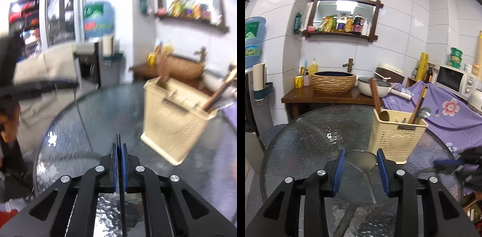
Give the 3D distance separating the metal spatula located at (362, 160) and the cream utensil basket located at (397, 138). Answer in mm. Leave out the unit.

174

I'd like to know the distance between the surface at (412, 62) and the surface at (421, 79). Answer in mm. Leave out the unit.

287

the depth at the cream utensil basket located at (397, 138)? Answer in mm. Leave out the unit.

275

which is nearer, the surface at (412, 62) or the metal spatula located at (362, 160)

metal spatula located at (362, 160)

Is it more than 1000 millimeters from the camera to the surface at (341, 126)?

No.

